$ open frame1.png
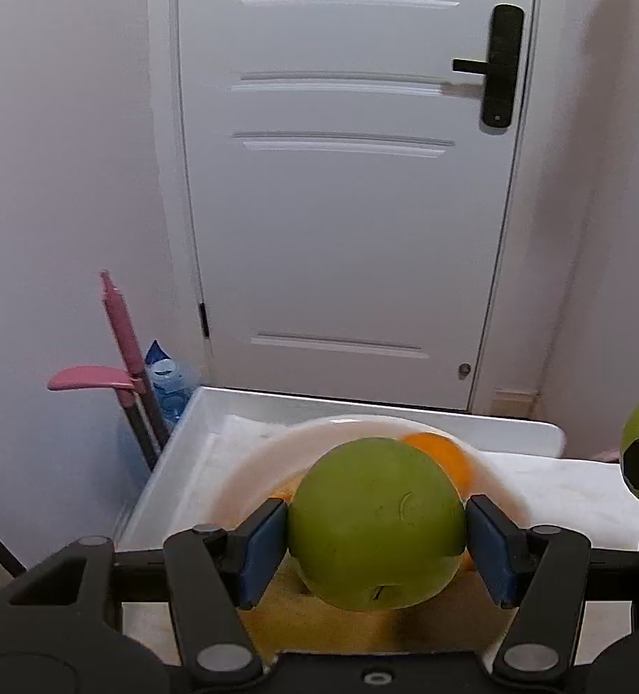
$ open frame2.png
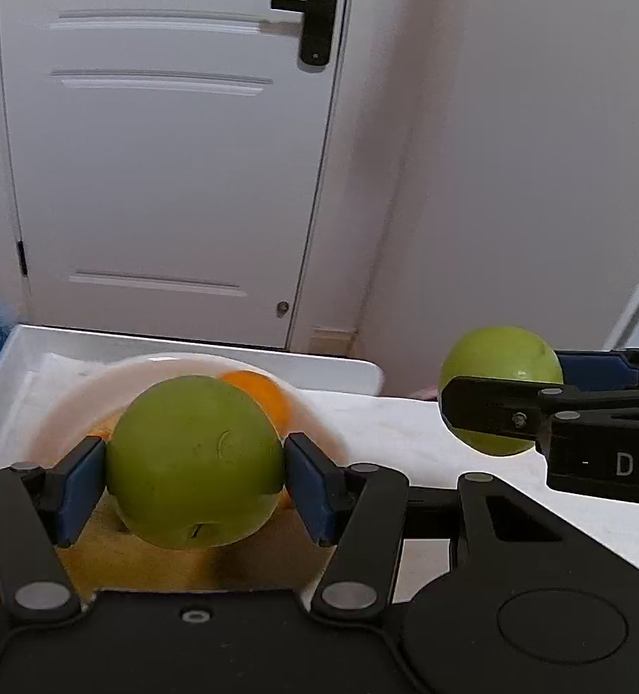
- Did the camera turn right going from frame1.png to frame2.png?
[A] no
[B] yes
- B
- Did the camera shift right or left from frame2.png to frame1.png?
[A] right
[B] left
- B
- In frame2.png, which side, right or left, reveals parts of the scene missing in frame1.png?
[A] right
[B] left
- A
